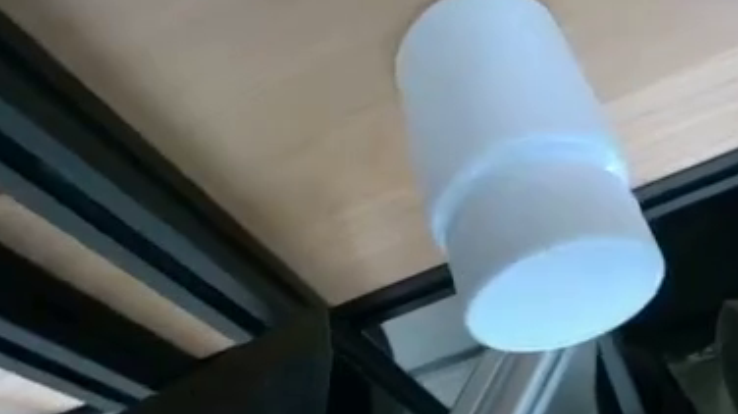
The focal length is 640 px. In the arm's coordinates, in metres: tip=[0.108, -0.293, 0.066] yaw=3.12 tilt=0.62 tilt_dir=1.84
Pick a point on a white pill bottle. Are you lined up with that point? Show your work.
White pill bottle: at (515, 148)
Where the gripper would land if lowered straight down: (509, 289)
Offset right in the image: about 0.007 m
Offset up in the image: about 0.010 m
Image right, in the arm's axes = (cos(yaw), sin(yaw)) = (cos(3.12), sin(3.12)) = (-1.000, 0.022)
Image up, in the arm's axes = (-sin(yaw), cos(yaw)) = (-0.022, -1.000)
Move = offset right * image right + offset up * image up = 0.007 * (-1.000, 0.022) + 0.010 * (-0.022, -1.000) = (-0.007, -0.010) m
Target = tip + move = (0.108, -0.293) + (-0.007, -0.010) = (0.101, -0.303) m
Length of the move = sqrt((-0.007)^2 + (-0.010)^2) = 0.012 m
Lined up (within 0.02 m)? 0.012 < 0.02, so yes
